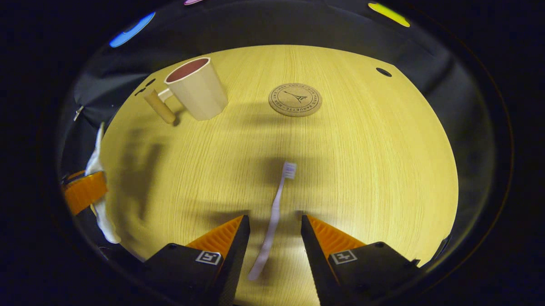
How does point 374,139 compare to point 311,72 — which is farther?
point 311,72

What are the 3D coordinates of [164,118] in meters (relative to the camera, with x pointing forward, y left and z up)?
(0.187, 0.177, 0.065)

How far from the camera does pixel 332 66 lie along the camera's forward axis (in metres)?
0.29

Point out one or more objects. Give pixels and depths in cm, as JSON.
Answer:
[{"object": "coaster", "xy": [295, 100], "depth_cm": 23.5}, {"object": "toothbrush", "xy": [276, 215], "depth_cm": 15.5}]

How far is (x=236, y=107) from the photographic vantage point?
0.24m

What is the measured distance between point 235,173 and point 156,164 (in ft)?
0.54

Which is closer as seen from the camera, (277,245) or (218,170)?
(277,245)

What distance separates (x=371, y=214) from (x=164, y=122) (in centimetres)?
41.1

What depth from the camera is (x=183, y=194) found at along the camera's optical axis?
0.586 ft

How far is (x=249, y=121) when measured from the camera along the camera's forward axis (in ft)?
0.73

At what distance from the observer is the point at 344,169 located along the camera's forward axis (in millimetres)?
178

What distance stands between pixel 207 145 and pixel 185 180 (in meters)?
0.07

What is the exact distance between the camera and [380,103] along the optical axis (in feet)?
0.74

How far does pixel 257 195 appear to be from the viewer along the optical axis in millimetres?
173

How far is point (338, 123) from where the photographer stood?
21.0 cm

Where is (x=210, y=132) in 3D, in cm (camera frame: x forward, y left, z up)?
(22.0, 10.1, 3.7)

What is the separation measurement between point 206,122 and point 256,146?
0.11 meters

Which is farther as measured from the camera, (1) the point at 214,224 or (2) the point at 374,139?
(2) the point at 374,139
